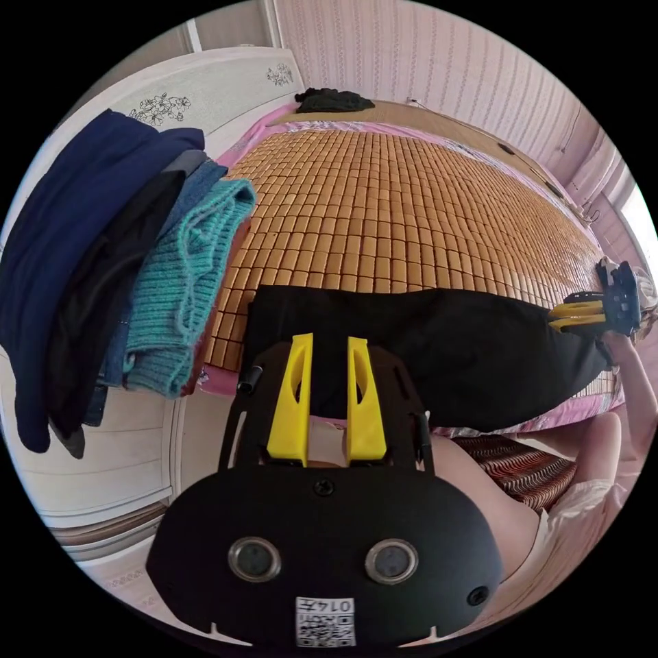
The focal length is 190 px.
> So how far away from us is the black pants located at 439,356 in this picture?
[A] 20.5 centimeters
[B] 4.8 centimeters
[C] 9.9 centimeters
[A]
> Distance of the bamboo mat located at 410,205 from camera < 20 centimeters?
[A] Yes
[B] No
[B]
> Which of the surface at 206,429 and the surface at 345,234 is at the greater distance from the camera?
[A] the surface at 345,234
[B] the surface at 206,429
[B]
